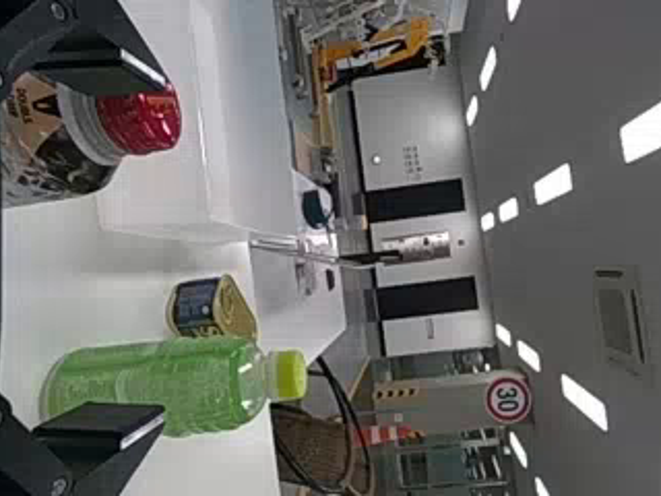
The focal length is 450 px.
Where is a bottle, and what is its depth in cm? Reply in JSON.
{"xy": [209, 377], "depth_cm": 24.7}
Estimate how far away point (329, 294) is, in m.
1.597
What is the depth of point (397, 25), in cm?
504.0
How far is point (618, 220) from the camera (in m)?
3.381
